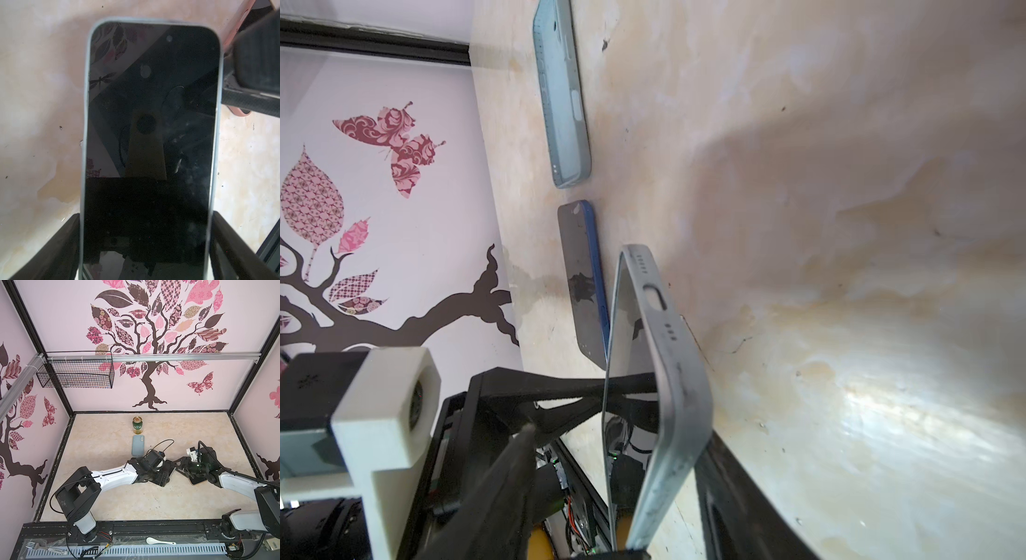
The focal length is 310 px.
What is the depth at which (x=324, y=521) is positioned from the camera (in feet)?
0.485

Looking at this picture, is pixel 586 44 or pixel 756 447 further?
pixel 586 44

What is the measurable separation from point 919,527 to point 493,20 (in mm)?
603

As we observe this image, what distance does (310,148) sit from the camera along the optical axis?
50.6 cm

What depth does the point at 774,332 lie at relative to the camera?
0.476 feet

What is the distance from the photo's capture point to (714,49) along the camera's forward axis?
141mm

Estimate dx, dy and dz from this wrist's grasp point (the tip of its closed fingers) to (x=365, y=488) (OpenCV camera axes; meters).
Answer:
(-0.086, 0.022, 0.005)

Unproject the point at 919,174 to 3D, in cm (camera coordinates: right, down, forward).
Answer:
(7.4, -2.8, 9.8)

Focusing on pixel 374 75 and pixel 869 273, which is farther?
pixel 374 75

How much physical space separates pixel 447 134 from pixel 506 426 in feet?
2.302

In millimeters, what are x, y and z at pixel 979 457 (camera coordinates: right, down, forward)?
(89, 46, 102)

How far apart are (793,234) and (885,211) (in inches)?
1.18

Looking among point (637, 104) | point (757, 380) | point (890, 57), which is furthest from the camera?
point (637, 104)

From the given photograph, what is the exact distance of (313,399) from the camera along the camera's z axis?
0.086 m

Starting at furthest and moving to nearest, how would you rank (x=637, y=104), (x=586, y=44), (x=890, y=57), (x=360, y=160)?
(x=360, y=160)
(x=586, y=44)
(x=637, y=104)
(x=890, y=57)

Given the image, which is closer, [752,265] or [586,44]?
[752,265]

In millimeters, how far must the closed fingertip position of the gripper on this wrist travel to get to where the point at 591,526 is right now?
421

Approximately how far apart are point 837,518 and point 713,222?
12.6cm

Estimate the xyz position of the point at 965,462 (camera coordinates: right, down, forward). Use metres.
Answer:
(0.088, 0.048, 0.104)

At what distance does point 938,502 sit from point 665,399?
99 millimetres

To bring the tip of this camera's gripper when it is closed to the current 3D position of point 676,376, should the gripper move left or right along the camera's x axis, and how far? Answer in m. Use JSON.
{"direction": "right", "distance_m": 0.018}

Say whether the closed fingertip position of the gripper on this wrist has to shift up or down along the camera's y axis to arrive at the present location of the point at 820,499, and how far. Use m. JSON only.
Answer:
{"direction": "down", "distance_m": 0.039}

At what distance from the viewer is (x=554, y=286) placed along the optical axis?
0.394m

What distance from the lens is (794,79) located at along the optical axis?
0.387 feet

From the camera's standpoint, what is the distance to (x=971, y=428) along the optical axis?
0.102 metres

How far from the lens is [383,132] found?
1.875 ft

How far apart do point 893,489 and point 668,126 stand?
0.562 ft
